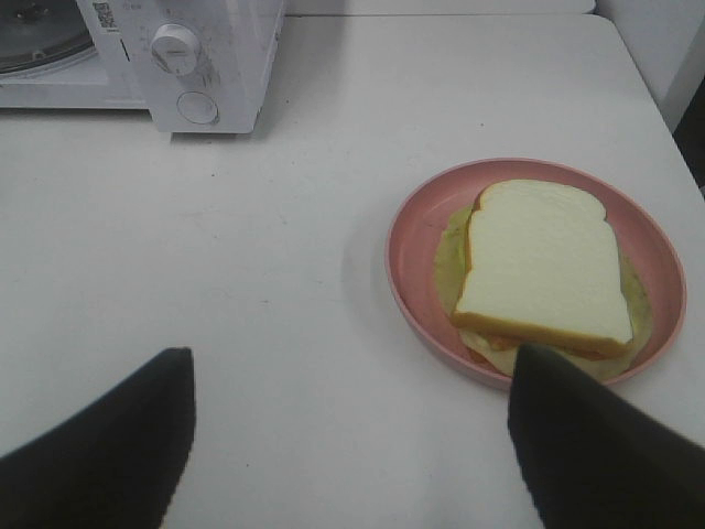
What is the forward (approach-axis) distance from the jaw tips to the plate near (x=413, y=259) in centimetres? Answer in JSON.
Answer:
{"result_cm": 29.6}
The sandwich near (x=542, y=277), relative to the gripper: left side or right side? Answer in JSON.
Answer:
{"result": "right"}
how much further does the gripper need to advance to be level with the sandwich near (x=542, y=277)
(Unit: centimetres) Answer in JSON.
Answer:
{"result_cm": 22.7}
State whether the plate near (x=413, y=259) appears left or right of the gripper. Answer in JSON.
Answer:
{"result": "right"}
